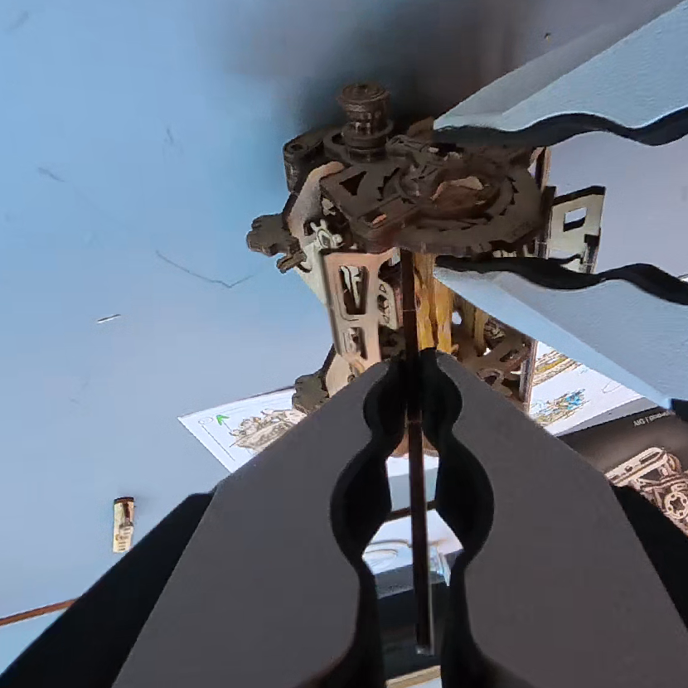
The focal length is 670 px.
what's the real distance pixel column 152, row 99 to pixel column 357, row 212
Tell me briefly.

Straight line: 0.062 m.

what's the real distance pixel column 530, row 229 to pixel column 596, row 41
Tell me briefly.

Straight line: 0.040 m.

what's the real distance pixel column 633, row 402 to pixel column 634, row 36
Tell me briefly.

Straight line: 0.360 m.

Between pixel column 634, row 36 and pixel column 633, row 402, which is nearer the lens? Tell me briefly.

Pretty sure it's pixel column 634, row 36.

Give me the depth of pixel column 357, row 212. Tell me briefly.

Roughly 0.157 m from the viewpoint.

Distance from camera: which is greater, pixel column 530, row 229 or pixel column 216, row 239? Tell me briefly.

It would be pixel column 216, row 239.

